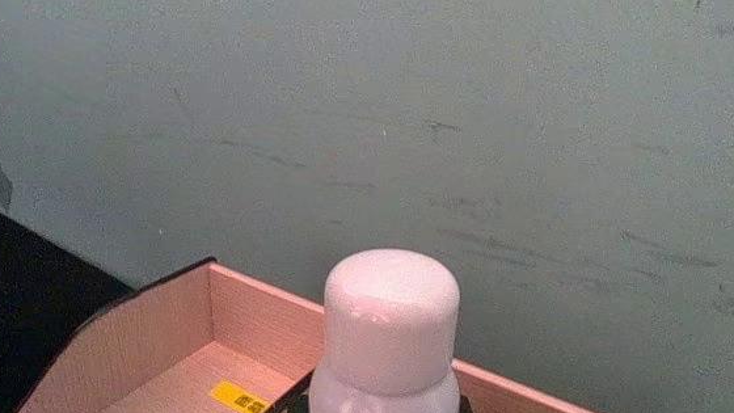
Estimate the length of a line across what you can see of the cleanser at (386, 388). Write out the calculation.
True span ≈ 3.9 cm
Endpoints: (309, 388), (458, 388)
Apparent span = 458 − 309 = 149 px
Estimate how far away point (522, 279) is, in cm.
28.5
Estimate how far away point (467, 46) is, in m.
0.258
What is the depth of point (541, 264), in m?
0.275
